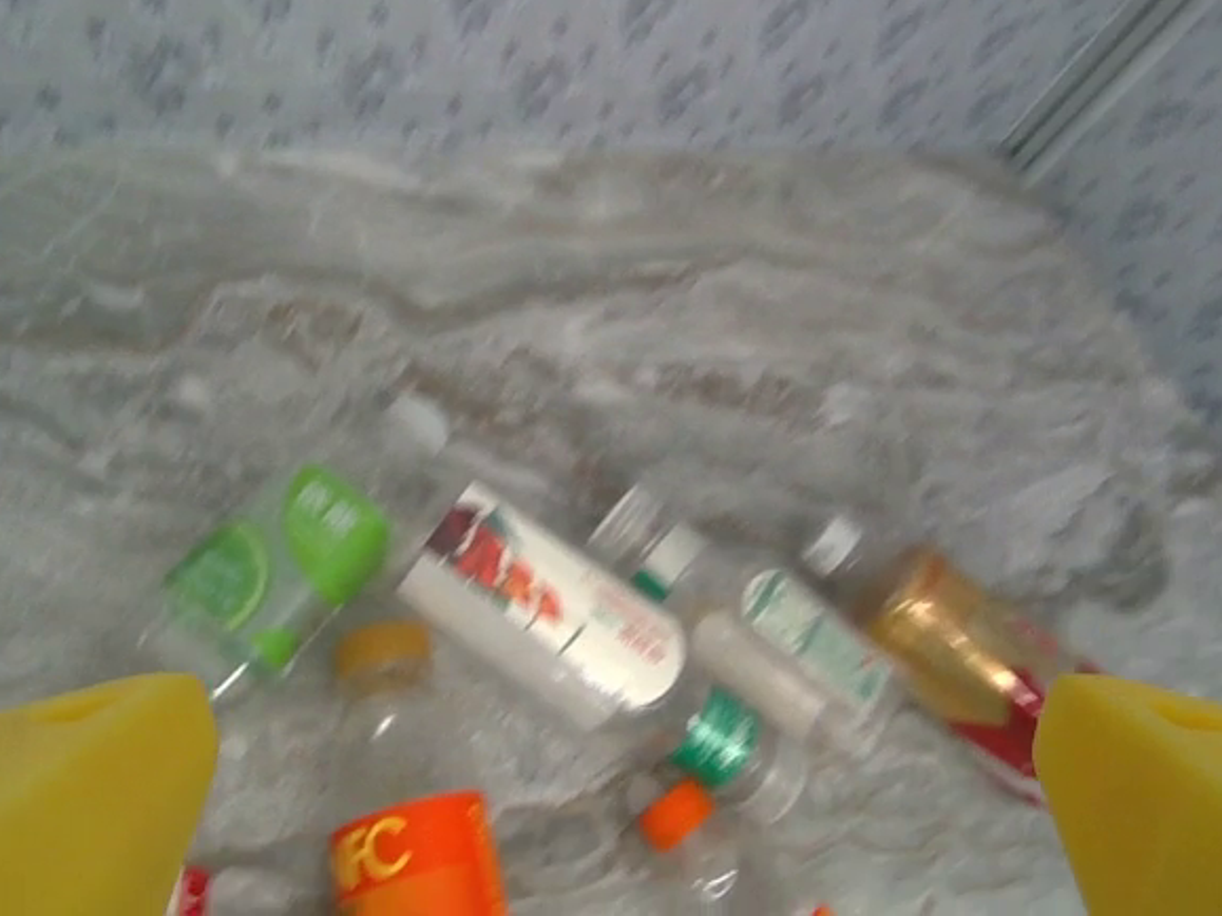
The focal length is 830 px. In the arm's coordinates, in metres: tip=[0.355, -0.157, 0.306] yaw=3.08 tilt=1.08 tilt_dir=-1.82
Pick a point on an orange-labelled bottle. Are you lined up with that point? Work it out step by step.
Orange-labelled bottle: at (418, 853)
Going straight down, the gripper lands at: (397, 890)
Offset right in the picture ≈ 0.006 m
Offset up in the picture ≈ 0.011 m
Picture right, in the arm's axes = (cos(yaw), sin(yaw)) = (cos(3.08), sin(3.08)) = (-0.998, 0.062)
Picture up, in the arm's axes = (-sin(yaw), cos(yaw)) = (-0.062, -0.998)
Move = offset right × picture right + offset up × picture up = 0.006 × (-0.998, 0.062) + 0.011 × (-0.062, -0.998) = (-0.007, -0.011) m
Goal = tip + move = (0.355, -0.157) + (-0.007, -0.011) = (0.348, -0.168) m
Distance to move = √((-0.007)² + (-0.011)²) = 0.013 m
Lined up (within 0.02 m)? 0.013 < 0.02, so yes
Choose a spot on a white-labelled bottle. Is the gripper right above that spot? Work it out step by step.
White-labelled bottle: at (539, 611)
Going straight down, the gripper lands at: (397, 890)
Offset right in the picture ≈ 0.042 m
Offset up in the picture ≈ 0.101 m
Picture right, in the arm's axes = (cos(yaw), sin(yaw)) = (cos(3.08), sin(3.08)) = (-0.998, 0.062)
Picture up, in the arm's axes = (-sin(yaw), cos(yaw)) = (-0.062, -0.998)
Move = offset right × picture right + offset up × picture up = 0.042 × (-0.998, 0.062) + 0.101 × (-0.062, -0.998) = (-0.048, -0.098) m
Goal = tip + move = (0.355, -0.157) + (-0.048, -0.098) = (0.307, -0.255) m
Distance to move = √((-0.048)² + (-0.098)²) = 0.109 m
Lined up (within 0.02 m)? 0.109 ≥ 0.02, so no
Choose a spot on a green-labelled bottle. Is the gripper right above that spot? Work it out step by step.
Green-labelled bottle: at (275, 568)
Going straight down, the gripper lands at: (397, 890)
Offset right in the picture ≈ -0.062 m
Offset up in the picture ≈ 0.107 m
Picture right, in the arm's axes = (cos(yaw), sin(yaw)) = (cos(3.08), sin(3.08)) = (-0.998, 0.062)
Picture up, in the arm's axes = (-sin(yaw), cos(yaw)) = (-0.062, -0.998)
Move = offset right × picture right + offset up × picture up = -0.062 × (-0.998, 0.062) + 0.107 × (-0.062, -0.998) = (0.055, -0.111) m
Goal = tip + move = (0.355, -0.157) + (0.055, -0.111) = (0.410, -0.268) m
Distance to move = √(0.055² + (-0.111)²) = 0.124 m
Lined up (within 0.02 m)? 0.124 ≥ 0.02, so no
